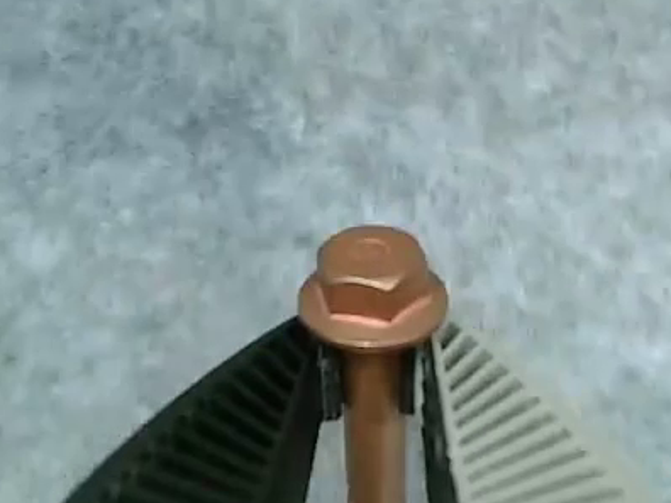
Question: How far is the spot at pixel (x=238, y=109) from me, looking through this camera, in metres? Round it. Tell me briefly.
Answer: The distance from the camera to the spot at pixel (x=238, y=109) is 0.13 metres.

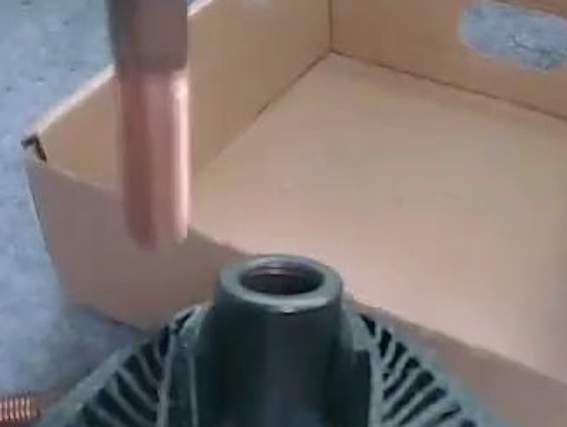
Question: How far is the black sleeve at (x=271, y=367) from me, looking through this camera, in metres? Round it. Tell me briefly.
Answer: The distance from the camera to the black sleeve at (x=271, y=367) is 0.11 metres.

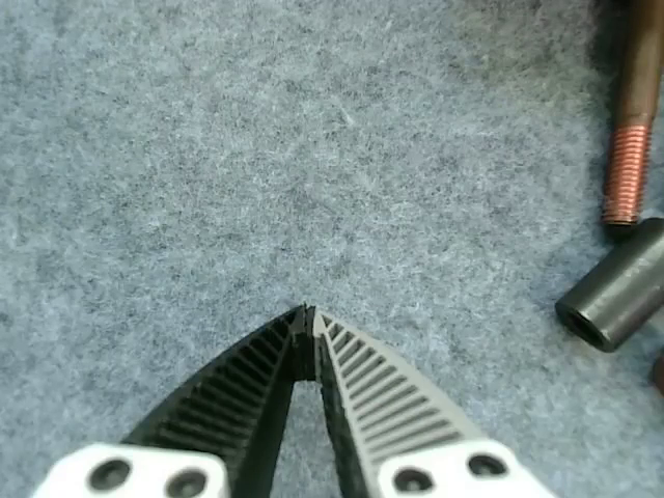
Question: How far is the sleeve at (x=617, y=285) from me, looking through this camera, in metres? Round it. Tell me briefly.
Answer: The distance from the camera to the sleeve at (x=617, y=285) is 0.11 metres.

